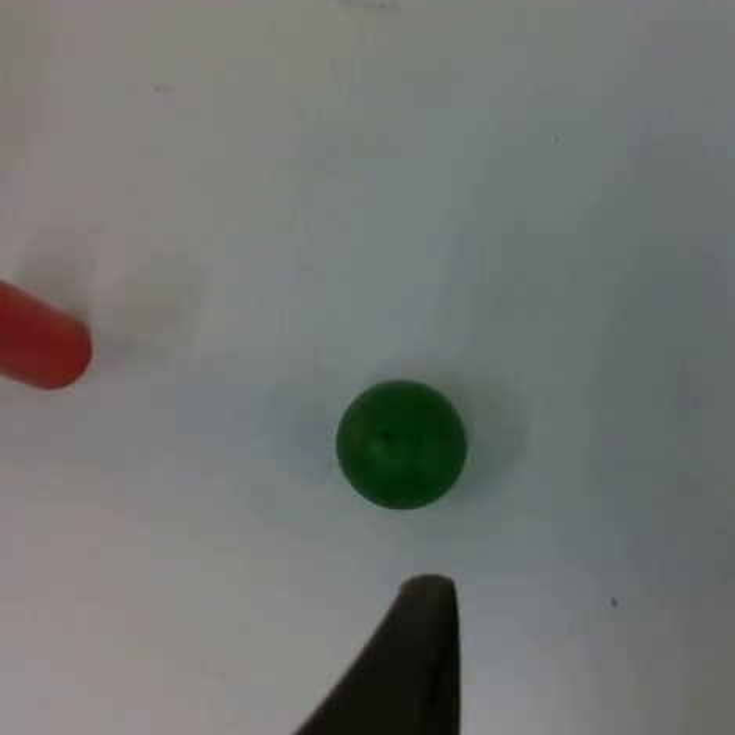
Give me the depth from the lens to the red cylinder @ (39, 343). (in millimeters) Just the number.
327
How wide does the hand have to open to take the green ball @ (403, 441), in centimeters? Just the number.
4.4
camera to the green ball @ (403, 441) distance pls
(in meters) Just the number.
0.315
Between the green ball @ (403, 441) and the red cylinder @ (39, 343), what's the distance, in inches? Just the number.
5.1
